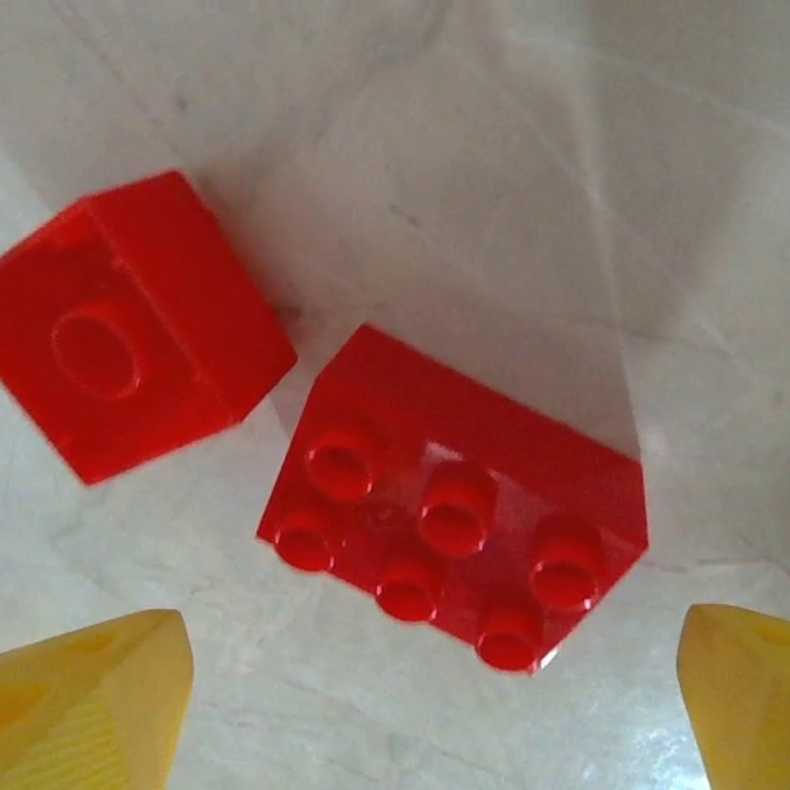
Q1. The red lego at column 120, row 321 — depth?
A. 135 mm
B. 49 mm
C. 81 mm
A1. C.

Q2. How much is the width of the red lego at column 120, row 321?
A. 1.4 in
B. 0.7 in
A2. A.

